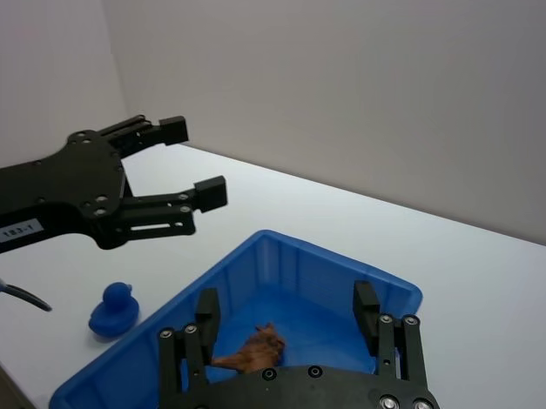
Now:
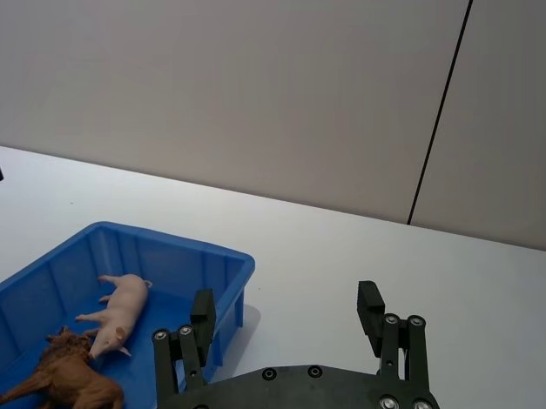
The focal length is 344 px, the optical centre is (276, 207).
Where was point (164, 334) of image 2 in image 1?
on the gripper
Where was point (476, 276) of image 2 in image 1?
out of view
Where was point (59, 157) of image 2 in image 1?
[214, 158]
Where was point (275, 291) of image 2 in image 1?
[432, 323]
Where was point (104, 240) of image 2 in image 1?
[266, 249]
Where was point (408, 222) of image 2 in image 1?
out of view
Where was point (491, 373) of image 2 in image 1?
out of view
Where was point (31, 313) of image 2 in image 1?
hidden
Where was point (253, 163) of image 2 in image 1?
[403, 174]
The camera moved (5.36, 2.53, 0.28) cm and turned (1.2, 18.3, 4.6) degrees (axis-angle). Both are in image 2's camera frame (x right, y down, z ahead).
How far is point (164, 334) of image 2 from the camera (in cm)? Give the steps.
Same point in image 1: it moves with the camera, so can't triangulate
Estimated depth ≈ 14.0 cm
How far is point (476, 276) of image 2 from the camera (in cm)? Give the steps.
Same point in image 1: out of view, so can't triangulate
Estimated depth ≈ 42.6 cm
